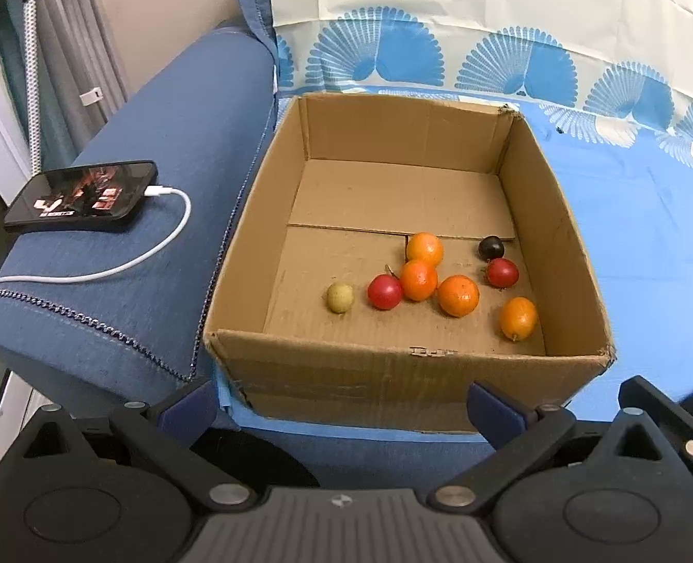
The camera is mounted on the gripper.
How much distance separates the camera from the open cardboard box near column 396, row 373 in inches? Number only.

9.6

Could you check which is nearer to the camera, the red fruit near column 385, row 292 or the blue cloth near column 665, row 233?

red fruit

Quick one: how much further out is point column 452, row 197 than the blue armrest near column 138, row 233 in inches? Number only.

7.6

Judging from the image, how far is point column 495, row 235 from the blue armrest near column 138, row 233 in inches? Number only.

13.8

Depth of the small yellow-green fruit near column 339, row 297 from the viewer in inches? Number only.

14.0

